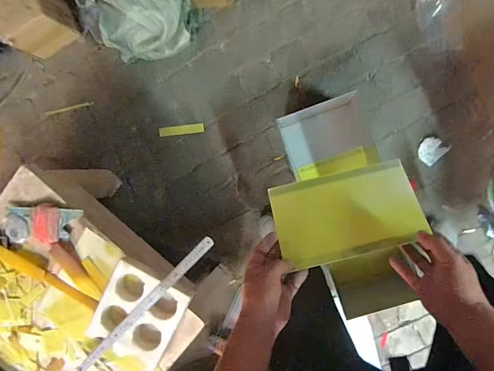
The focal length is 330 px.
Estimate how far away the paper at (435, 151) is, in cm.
119.6
